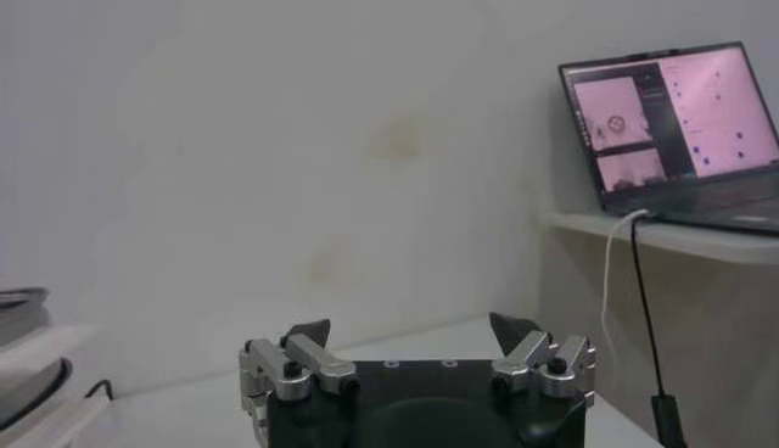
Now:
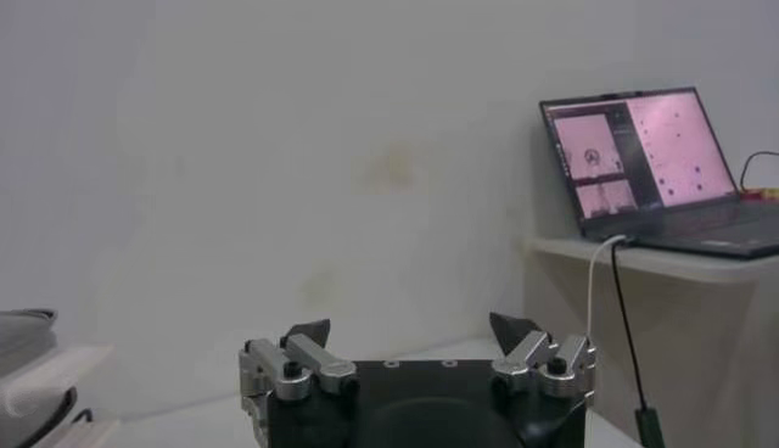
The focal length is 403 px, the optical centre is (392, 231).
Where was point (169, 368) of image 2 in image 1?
[177, 343]
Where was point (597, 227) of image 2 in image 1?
[618, 200]
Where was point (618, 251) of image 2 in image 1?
[639, 227]
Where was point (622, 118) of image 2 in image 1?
[653, 80]
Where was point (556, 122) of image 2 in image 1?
[577, 87]
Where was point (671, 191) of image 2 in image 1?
[706, 160]
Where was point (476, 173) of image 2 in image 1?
[488, 144]
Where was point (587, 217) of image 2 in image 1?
[608, 190]
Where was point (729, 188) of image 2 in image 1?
[775, 155]
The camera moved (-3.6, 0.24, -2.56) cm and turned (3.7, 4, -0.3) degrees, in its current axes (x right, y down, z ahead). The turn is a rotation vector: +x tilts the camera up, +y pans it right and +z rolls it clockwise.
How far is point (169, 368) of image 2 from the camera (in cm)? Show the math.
In image 1: (177, 343)
Lens distortion: small
Corrected for the turn = (177, 343) rotated by (-3.7, -4, 0.3) degrees = (134, 376)
Parallax in x = 134 − 169 = -35 px
Pixels from centre = 134 − 392 = -258 px
Depth = (focal length × move right − pixels from centre × move ahead) / parallax = (403 × (-3.6) − (-258) × (-2.56)) / (-35) = (-1450.8 − 660.48) / (-35) = -2111.28 / (-35) = 60.3 cm
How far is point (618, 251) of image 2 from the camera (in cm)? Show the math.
In image 1: (639, 227)
Lens distortion: small
Corrected for the turn = (639, 227) rotated by (-3.7, -4, 0.3) degrees = (602, 254)
Parallax in x = 602 − 618 = -16 px
Pixels from centre = 602 − 392 = 210 px
Depth = (focal length × move right − pixels from centre × move ahead) / parallax = (403 × (-3.6) − 210 × (-2.56)) / (-16) = (-1450.8 − (-537.6)) / (-16) = -913.2 / (-16) = 57.1 cm
